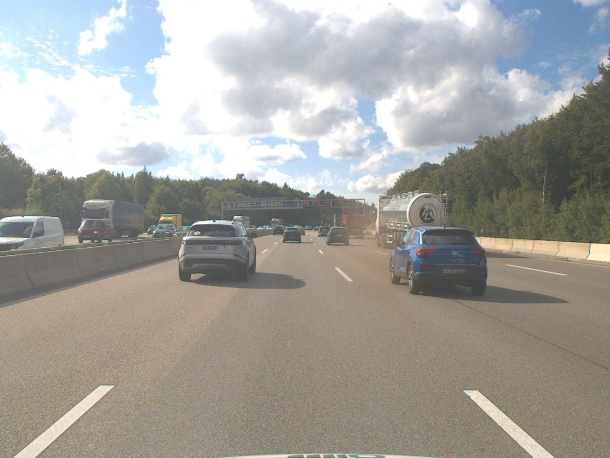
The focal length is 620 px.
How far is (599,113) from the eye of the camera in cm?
6729

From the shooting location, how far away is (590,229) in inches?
2448

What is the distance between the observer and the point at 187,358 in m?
7.21

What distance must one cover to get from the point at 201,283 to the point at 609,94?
2408 inches

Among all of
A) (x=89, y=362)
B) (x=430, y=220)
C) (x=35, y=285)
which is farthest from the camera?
(x=430, y=220)

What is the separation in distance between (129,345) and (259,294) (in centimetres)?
625

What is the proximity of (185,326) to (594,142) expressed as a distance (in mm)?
67469

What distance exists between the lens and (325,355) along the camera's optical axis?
24.5 feet

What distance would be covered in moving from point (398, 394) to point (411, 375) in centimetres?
73

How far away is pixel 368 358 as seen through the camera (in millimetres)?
7279

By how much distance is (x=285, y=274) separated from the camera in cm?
1985

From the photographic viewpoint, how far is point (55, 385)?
596 cm

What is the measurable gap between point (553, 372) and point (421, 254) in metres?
6.77

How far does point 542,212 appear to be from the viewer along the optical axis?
76609 millimetres

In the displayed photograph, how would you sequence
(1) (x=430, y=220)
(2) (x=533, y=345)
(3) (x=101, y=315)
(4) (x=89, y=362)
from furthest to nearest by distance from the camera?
1. (1) (x=430, y=220)
2. (3) (x=101, y=315)
3. (2) (x=533, y=345)
4. (4) (x=89, y=362)

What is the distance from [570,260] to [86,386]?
27624 millimetres

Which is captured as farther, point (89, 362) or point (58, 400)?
point (89, 362)

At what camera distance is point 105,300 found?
41.6 ft

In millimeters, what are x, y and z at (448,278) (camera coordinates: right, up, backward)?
(2972, -977, -12773)

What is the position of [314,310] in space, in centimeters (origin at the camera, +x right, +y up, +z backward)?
(17, -144, -1139)

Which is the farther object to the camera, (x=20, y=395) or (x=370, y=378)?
(x=370, y=378)

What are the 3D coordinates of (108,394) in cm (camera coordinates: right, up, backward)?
(-180, -144, -565)

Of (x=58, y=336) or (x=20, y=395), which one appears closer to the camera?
(x=20, y=395)
